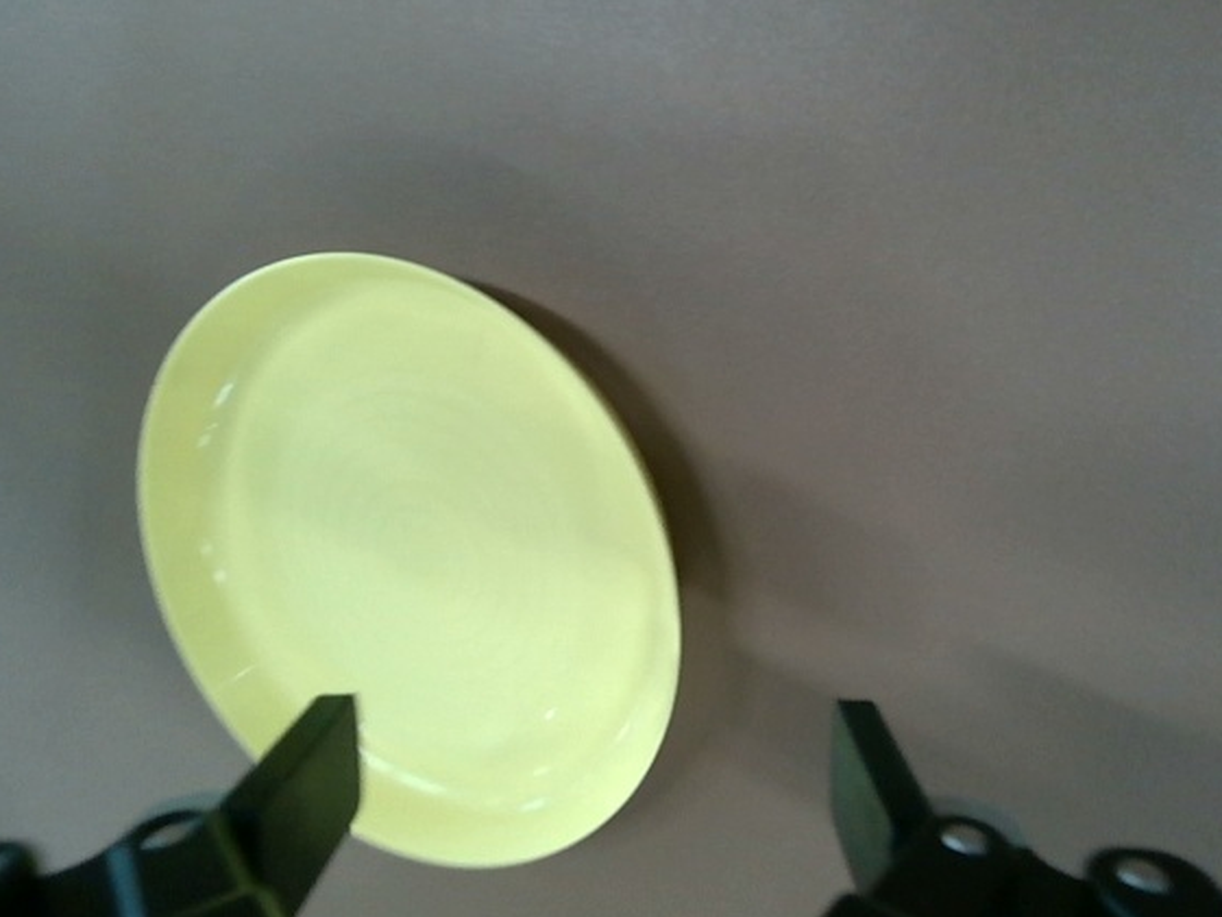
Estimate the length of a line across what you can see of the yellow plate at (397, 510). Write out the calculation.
Actual size ≈ 18.1 cm
Edge pixels: (183, 333), (636, 785)
Size in the image = √((636 - 183)² + (785 - 333)²) = 640 px
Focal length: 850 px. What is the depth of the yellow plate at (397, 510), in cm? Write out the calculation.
Depth = focal length · actual size / size in the image = 850 · 18.1 / 640 = 24.0 cm
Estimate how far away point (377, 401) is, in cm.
23.6
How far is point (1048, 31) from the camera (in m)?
0.166
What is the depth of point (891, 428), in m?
0.193
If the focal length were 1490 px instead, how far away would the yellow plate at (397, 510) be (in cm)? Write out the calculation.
Depth = focal length · actual size / size in the image = 1490 · 18.1 / 640 = 42.1 cm
